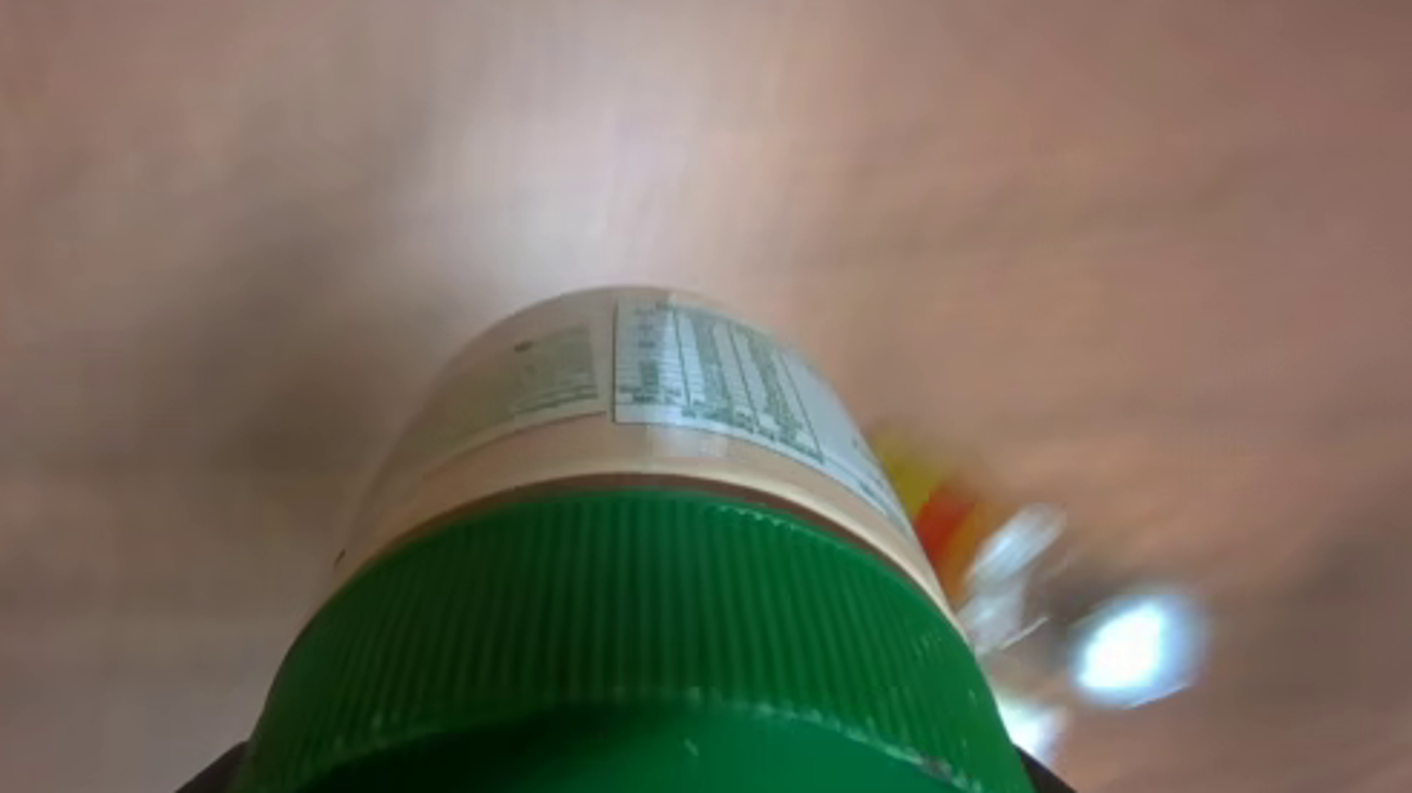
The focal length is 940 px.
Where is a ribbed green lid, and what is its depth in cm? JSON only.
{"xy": [636, 765], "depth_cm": 5.8}
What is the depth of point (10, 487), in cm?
32.7
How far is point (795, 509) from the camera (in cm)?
7.4
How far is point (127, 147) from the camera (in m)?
0.31
